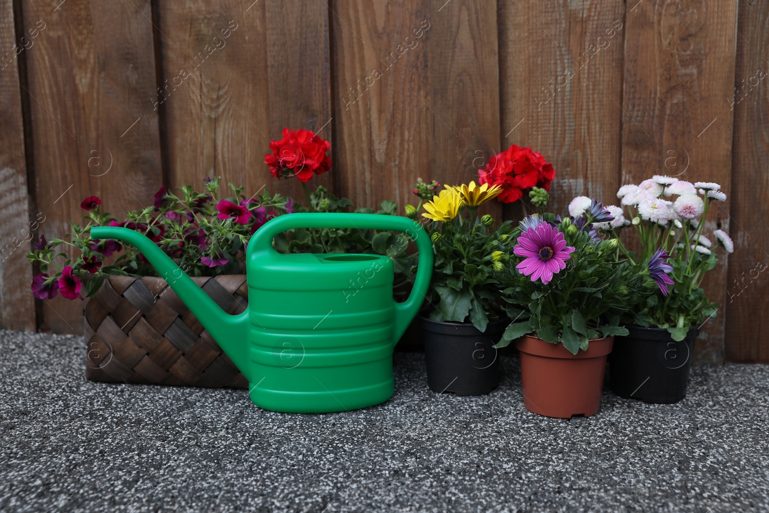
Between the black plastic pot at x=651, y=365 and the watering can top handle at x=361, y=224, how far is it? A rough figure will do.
0.40 metres
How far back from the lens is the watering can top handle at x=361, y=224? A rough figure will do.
0.82 metres
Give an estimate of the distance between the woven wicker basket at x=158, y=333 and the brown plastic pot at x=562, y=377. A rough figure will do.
0.51 metres
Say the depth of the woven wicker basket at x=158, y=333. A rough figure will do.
0.89 metres
